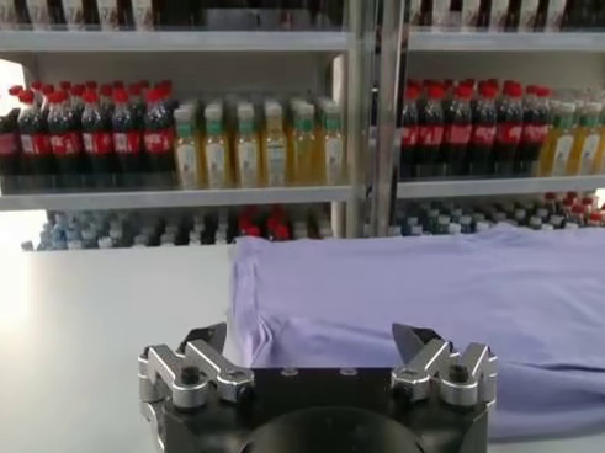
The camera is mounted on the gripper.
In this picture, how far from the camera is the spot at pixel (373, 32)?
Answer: Approximately 903 millimetres
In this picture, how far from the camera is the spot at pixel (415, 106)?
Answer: Approximately 1027 millimetres
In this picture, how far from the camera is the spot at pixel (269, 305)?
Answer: Approximately 372 millimetres
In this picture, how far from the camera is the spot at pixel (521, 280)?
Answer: Approximately 425 millimetres
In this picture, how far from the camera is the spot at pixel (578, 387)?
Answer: Approximately 255 millimetres
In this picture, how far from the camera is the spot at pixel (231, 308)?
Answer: Approximately 366 millimetres
